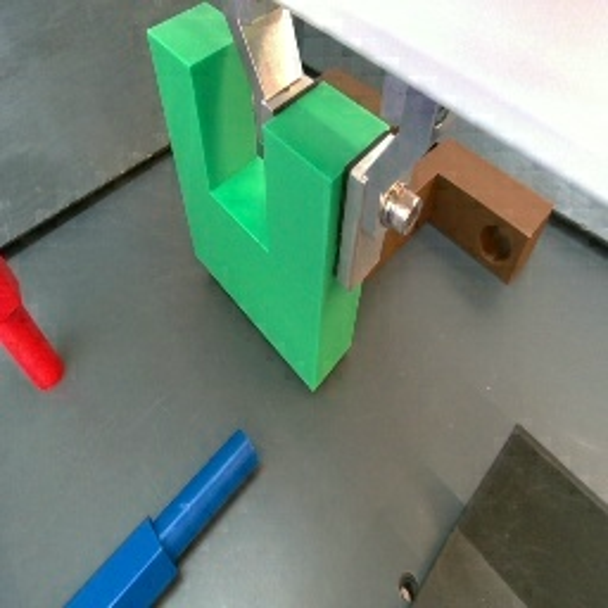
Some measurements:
How far off is the surface at (x=480, y=530) from the surface at (x=414, y=262) in centimeters? Roughly is fine. Answer: 12
Need depth of the surface at (x=480, y=530) from the camera. [centimeters] Roughly is fine. Answer: 15
In the actual world, the surface at (x=207, y=62) is how far from the surface at (x=328, y=41) in centimeters? Roughly is fine. Answer: 21
Compute the depth of the surface at (x=414, y=262) in camera coordinates. [centimeters] Roughly is fine. Answer: 23
What is the depth value of the surface at (x=129, y=70) in centimeters? Roughly is fine. Answer: 28
I'd like the distance from the camera to the surface at (x=374, y=243). [centimeters] Roughly is fine. Answer: 14
If you measured straight from the surface at (x=374, y=243) to the surface at (x=129, y=70) with a ruler, what would you get in centimeters? Roughly is fine. Answer: 24
Please tell me the depth of the surface at (x=207, y=62) as seen from the camera. [centimeters] Roughly is fine. Answer: 16
